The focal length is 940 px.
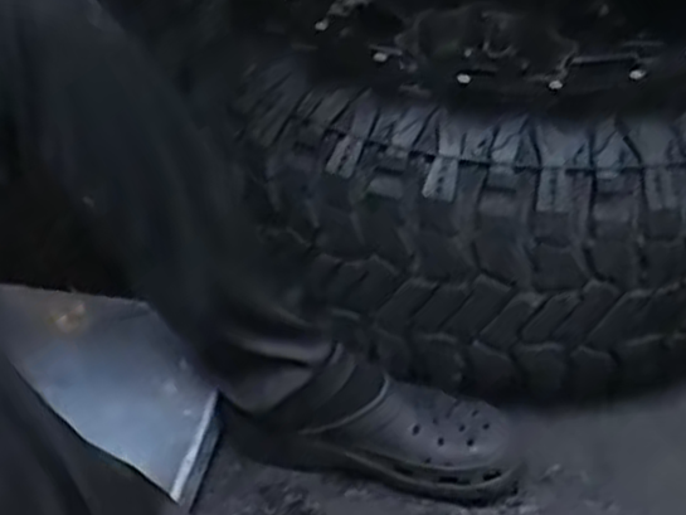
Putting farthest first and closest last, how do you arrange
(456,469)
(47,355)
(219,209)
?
1. (47,355)
2. (456,469)
3. (219,209)

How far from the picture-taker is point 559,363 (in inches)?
33.20

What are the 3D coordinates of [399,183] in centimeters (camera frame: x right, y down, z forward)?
(4.4, -5.8, 74.6)

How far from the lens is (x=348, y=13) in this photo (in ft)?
3.731

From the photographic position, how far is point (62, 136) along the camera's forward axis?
0.674 meters

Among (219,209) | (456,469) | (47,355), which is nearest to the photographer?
(219,209)

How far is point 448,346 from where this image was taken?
837 millimetres

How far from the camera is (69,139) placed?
2.215 ft

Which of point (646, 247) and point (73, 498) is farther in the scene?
point (646, 247)

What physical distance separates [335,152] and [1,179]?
0.861 feet

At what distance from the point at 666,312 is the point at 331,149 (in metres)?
0.318

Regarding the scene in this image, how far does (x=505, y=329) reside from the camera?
813 mm

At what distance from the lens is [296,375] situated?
30.50 inches

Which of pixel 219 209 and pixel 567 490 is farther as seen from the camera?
pixel 567 490

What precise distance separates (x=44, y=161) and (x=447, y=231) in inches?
12.37

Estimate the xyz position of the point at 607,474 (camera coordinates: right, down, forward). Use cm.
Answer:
(23.5, 19.3, 84.9)

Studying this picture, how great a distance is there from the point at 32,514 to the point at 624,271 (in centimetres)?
49.5

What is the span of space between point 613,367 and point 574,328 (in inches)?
2.81

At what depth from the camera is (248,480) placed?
32.67 inches

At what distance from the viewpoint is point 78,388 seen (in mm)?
870

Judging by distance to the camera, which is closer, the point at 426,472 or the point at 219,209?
the point at 219,209

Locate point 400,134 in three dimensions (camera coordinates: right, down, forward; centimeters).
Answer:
(4.6, -9.9, 76.1)

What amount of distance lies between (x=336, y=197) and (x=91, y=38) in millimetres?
234
